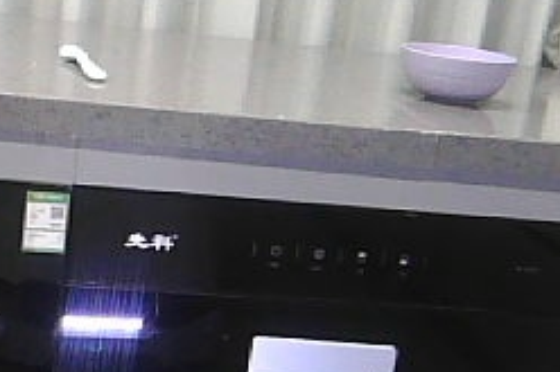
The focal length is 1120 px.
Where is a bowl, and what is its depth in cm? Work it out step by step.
Pixel: (448, 73)
Endpoints: (405, 68), (506, 79)
Size in pixels = √((506 - 405)² + (79 - 68)²) = 102 px
Actual size ≈ 11.1 cm
Depth = focal length × actual size / size in pixels = 1120 × 11.1 / 102 = 121.9 cm
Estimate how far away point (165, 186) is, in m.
1.132
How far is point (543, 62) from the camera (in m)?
1.766
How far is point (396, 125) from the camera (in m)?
1.157
